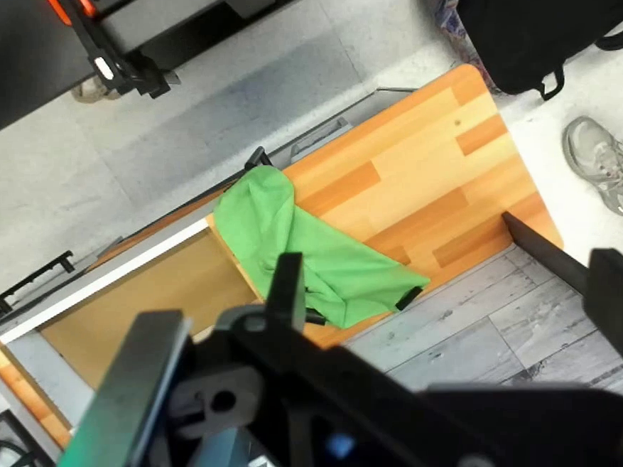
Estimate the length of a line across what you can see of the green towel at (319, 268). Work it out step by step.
Real size ≈ 26.2 cm
Endpoints: (221, 197), (380, 313)
Apparent size = sqrt((380 - 221)^2 + (313 - 197)^2) = 197 px
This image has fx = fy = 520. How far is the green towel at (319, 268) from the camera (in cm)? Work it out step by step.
Distance = focal length * real size / apparent size = 520 * 26.2 / 197 = 69.2 cm
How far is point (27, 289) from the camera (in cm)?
112.2
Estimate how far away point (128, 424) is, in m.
0.080
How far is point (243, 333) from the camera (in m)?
0.108
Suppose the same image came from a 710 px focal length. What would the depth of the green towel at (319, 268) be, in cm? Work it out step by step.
Distance = focal length * real size / apparent size = 710 * 26.2 / 197 = 94.4 cm
